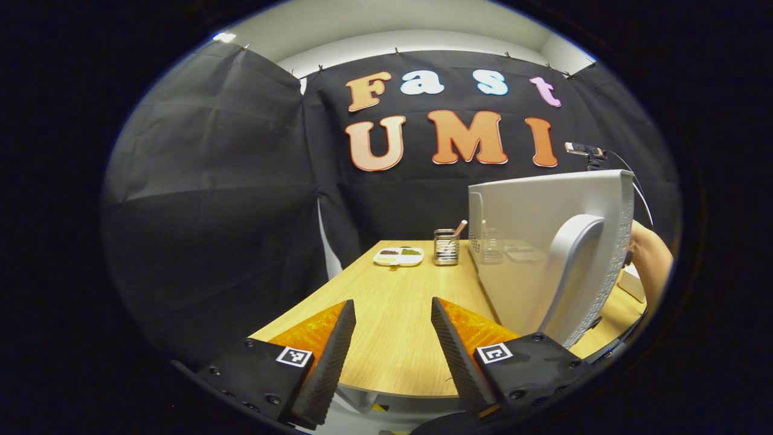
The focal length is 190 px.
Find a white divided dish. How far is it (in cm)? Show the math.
Location: (398, 256)
Opposite edges: (374, 257), (423, 257)
Size in pixels = 423 - 374 = 49 px
Real size ~ 16.5 cm
Distance from the camera = focal length * real size / size in pixels = 190 * 16.5 / 49 = 64.0 cm
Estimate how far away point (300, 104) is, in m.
0.92
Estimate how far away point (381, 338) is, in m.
0.24
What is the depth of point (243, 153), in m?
0.57
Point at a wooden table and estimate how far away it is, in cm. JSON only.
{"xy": [398, 302], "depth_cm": 36.0}
